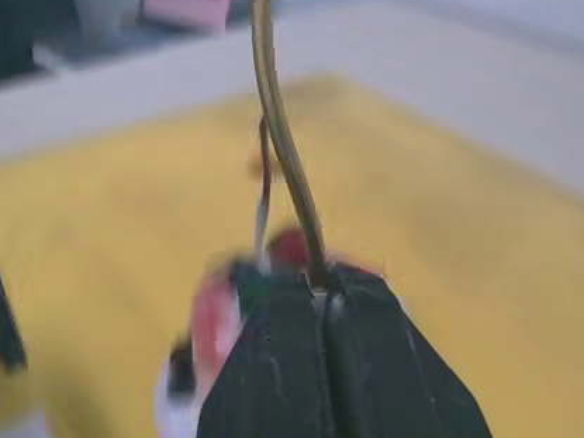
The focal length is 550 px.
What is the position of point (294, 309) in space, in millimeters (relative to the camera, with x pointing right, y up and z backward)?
(0, -13, -78)

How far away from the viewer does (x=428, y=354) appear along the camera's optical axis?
72mm

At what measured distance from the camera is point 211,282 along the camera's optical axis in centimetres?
21.4

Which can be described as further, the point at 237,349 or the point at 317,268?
the point at 317,268

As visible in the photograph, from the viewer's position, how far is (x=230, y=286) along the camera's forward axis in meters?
0.203

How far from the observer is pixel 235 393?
6.6cm

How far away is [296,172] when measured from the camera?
3.91 inches

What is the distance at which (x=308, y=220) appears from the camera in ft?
0.336

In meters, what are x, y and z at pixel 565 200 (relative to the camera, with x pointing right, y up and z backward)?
(0.196, 0.013, -0.403)

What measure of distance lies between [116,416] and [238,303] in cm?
10.7

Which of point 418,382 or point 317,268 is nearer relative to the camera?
point 418,382

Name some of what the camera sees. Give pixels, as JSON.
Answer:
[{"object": "candle", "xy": [284, 130]}]

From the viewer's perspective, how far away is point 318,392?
0.212ft

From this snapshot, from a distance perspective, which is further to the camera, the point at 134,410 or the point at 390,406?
the point at 134,410

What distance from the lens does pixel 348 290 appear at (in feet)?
0.272

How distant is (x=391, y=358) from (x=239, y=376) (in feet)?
0.063

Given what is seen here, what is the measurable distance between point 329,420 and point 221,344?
136mm

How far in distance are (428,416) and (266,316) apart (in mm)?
25
